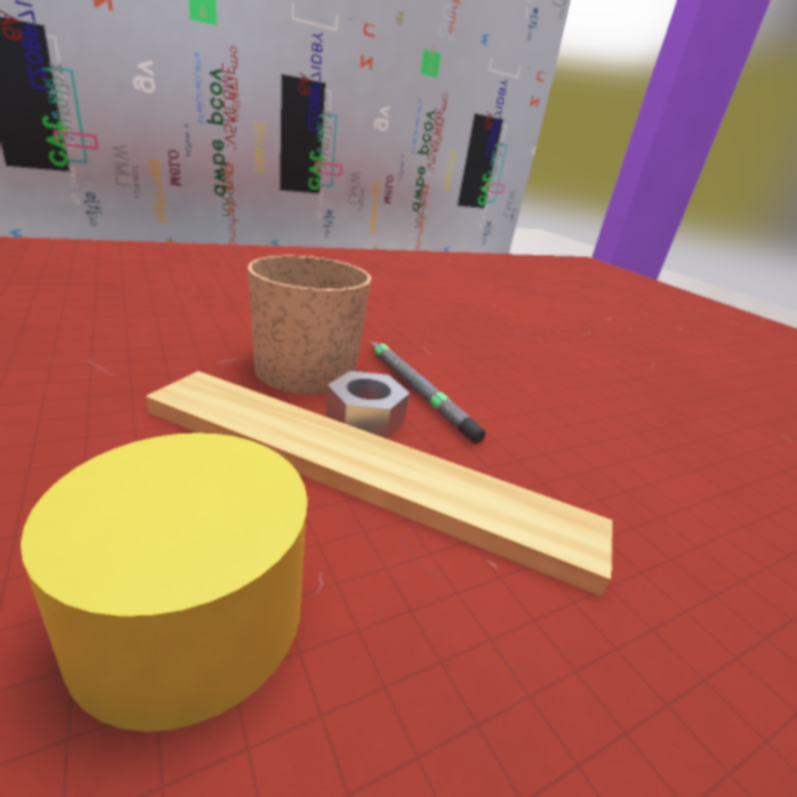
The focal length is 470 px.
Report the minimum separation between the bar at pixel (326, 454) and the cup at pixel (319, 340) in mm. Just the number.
20
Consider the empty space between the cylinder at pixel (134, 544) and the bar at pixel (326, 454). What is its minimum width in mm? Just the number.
36
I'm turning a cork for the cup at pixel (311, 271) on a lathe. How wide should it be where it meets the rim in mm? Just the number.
56
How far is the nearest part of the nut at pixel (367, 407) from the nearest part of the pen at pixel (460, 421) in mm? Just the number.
20
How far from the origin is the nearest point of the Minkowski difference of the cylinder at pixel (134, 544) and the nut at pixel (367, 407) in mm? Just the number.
67
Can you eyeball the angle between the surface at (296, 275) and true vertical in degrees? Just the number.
2
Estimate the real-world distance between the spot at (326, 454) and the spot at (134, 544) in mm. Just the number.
89
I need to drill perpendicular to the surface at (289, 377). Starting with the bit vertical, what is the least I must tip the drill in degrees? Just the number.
86
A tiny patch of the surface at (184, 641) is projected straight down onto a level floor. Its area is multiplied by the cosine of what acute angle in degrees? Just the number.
90
